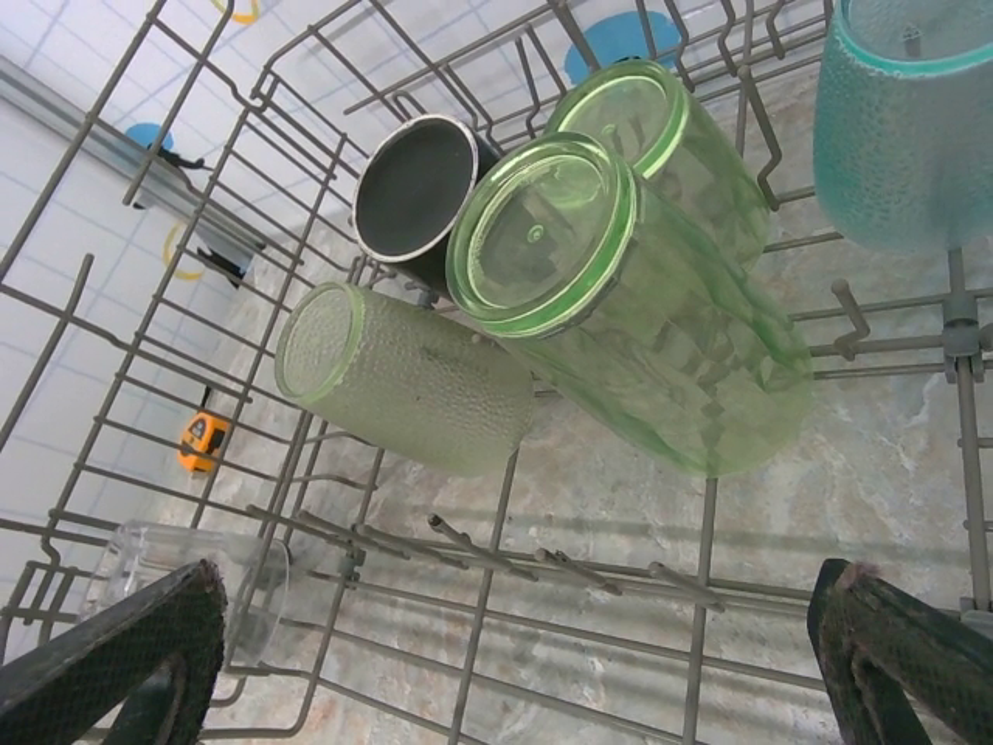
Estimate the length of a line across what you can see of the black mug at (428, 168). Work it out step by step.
Physical size ≈ 7.8 cm
Edge pixels: (394, 264), (447, 116)
Size in the image = √((447 − 394)² + (264 − 116)²) = 157 px
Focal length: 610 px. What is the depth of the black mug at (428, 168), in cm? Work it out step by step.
Depth = focal length × physical size ÷ size in the image = 610 × 7.8 ÷ 157 = 30.3 cm
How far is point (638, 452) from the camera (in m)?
0.320
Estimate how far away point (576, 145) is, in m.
0.167
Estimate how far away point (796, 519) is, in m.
0.259
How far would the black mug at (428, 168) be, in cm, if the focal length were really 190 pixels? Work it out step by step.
Depth = focal length × physical size ÷ size in the image = 190 × 7.8 ÷ 157 = 9.4 cm
